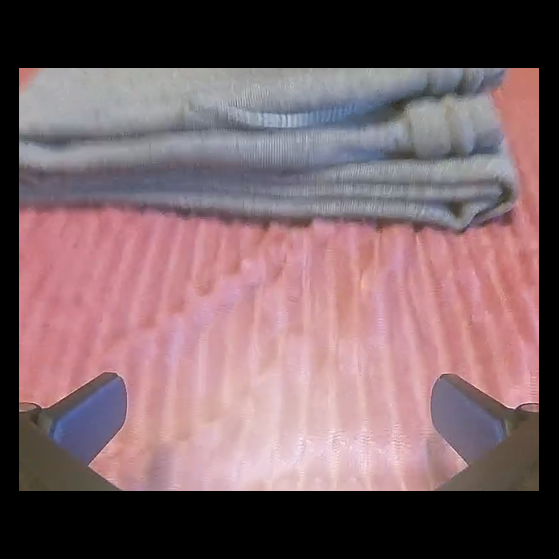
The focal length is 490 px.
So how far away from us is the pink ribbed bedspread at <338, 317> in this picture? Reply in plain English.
Its depth is about 22.5 cm.
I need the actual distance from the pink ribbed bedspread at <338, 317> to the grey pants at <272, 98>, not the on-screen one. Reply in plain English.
11.3 cm or so.
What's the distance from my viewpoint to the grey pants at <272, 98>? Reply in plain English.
Roughly 23.8 cm.
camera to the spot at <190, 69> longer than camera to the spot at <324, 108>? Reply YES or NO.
YES
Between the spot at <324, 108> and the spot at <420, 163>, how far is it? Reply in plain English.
They're about 5.7 cm apart.
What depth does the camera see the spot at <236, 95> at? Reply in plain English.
The spot at <236, 95> sits about 24.0 cm away.
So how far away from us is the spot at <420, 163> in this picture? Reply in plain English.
About 24.4 cm.
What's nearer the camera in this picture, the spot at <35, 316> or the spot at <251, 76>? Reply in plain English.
The spot at <35, 316>, it seems.
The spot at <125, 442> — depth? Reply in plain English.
Close to 19.2 cm.
